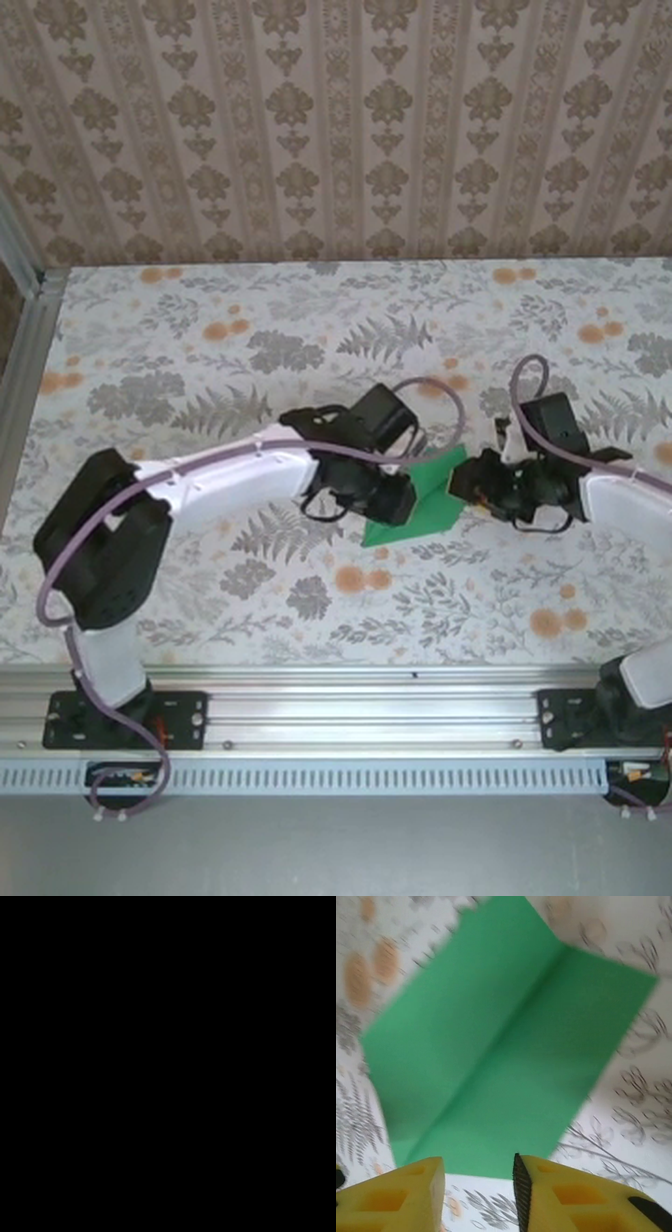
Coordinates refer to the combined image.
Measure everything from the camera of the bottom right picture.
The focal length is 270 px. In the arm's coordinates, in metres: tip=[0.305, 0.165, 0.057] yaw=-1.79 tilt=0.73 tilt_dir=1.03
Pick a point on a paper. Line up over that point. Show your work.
Paper: pixel (504, 1057)
Going straight down, the gripper lands at: (543, 1122)
Gap right in the image ≈ -0.022 m
Gap up in the image ≈ 0.028 m
Image right, in the arm's axes = (cos(yaw), sin(yaw)) = (cos(-1.79), sin(-1.79)) = (-0.217, -0.976)
Image up, in the arm's axes = (-sin(yaw), cos(yaw)) = (0.976, -0.217)
Move = gap right * image right + gap up * image up = -0.022 * (-0.217, -0.976) + 0.028 * (0.976, -0.217) = (0.032, 0.015) m
Target = tip + move = (0.305, 0.165) + (0.032, 0.015) = (0.337, 0.180) m
Length of the move = sqrt(0.032^2 + 0.015^2) = 0.035 m
Lined up before moving (within 0.02 m)? 0.035 >= 0.02, so no
